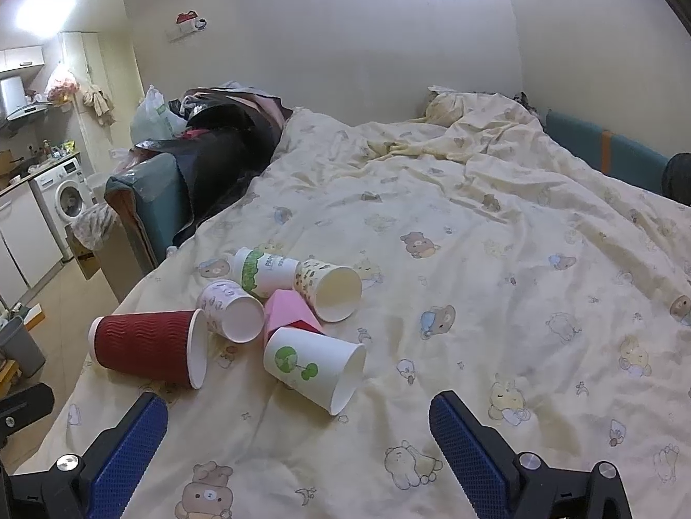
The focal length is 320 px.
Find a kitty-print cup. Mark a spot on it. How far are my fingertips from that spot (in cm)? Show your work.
Where the fingertips would meet: pixel (300, 392), depth ≈ 12.9 cm
Kitty-print cup: pixel (332, 289), depth ≈ 37.8 cm
Ahead = object depth − fingertip depth = 37.8 − 12.9 = 24.9 cm
Right of the fingertips ≈ 3.9 cm
Down from the fingertips ≈ -5.3 cm
Distance = √(ahead² + right² + down²) = √(24.9² + 3.9² + (-5.3)²) = 25.8 cm
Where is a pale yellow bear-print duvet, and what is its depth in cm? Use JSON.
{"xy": [532, 285], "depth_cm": 35.4}
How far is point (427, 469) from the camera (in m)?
0.230
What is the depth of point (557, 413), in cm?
22.3
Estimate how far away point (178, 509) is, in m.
0.225
